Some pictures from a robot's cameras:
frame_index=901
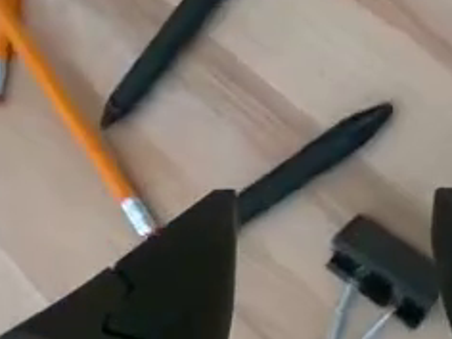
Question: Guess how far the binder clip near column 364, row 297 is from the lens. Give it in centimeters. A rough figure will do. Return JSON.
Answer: {"estimate_cm": 20}

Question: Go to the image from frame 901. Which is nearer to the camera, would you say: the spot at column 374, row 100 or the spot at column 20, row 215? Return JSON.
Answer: {"estimate": "spot at column 374, row 100"}

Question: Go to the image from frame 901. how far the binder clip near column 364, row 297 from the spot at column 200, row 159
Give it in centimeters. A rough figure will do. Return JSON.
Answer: {"estimate_cm": 7}

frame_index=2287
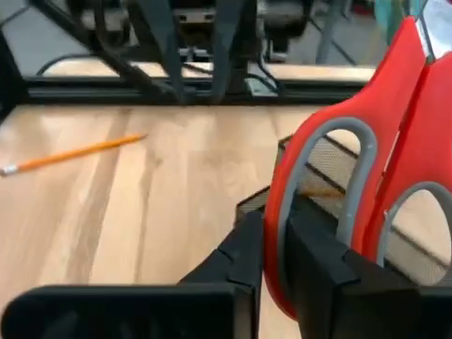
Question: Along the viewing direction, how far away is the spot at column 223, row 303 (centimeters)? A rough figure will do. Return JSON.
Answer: {"estimate_cm": 3}

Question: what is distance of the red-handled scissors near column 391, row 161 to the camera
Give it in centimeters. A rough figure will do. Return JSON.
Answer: {"estimate_cm": 10}

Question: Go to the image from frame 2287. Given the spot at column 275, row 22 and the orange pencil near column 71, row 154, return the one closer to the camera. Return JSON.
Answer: {"estimate": "spot at column 275, row 22"}

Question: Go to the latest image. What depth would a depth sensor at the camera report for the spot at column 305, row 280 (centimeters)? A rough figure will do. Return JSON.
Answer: {"estimate_cm": 8}

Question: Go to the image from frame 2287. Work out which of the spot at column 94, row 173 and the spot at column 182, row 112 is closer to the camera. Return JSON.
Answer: {"estimate": "spot at column 94, row 173"}

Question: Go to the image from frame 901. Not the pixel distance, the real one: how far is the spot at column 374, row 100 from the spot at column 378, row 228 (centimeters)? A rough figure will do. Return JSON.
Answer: {"estimate_cm": 4}

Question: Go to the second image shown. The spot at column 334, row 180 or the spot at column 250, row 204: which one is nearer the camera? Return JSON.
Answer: {"estimate": "spot at column 334, row 180"}

